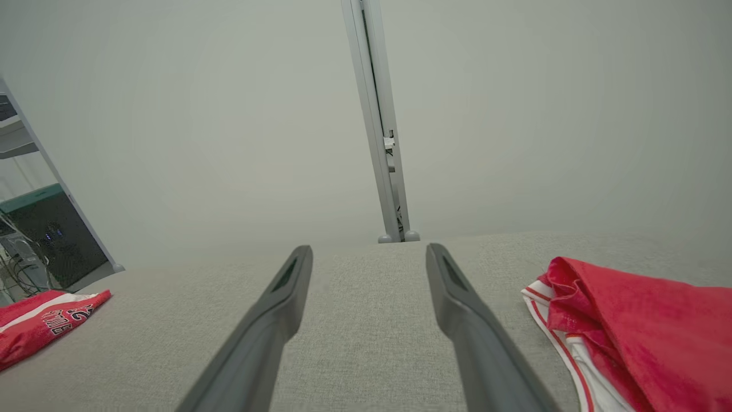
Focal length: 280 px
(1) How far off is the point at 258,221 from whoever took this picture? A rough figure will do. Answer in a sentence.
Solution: It's 78 centimetres away.
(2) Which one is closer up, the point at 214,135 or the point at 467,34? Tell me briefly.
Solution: The point at 467,34.
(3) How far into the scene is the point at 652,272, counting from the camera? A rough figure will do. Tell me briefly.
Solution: Looks like 28 centimetres.
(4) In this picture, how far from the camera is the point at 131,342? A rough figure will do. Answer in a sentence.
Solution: I'd say 33 centimetres.
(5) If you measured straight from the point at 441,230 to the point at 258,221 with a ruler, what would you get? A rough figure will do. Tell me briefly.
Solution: Around 50 centimetres, point to point.
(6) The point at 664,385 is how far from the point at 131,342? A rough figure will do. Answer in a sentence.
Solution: It comes to 49 centimetres.
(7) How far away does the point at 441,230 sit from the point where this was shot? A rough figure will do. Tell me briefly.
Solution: 72 centimetres or so.
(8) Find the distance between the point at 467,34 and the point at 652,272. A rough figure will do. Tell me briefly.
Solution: roughly 49 centimetres
